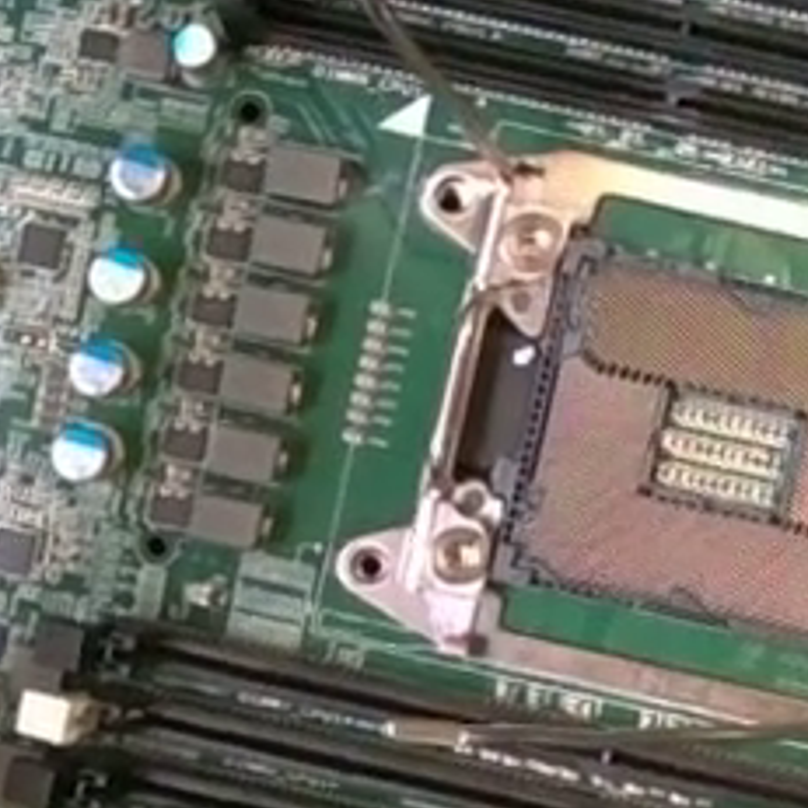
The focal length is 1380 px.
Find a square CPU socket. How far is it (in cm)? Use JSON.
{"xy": [732, 438], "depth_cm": 20.4}
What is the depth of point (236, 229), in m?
0.21
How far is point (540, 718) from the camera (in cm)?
20.8
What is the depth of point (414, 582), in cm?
20.5
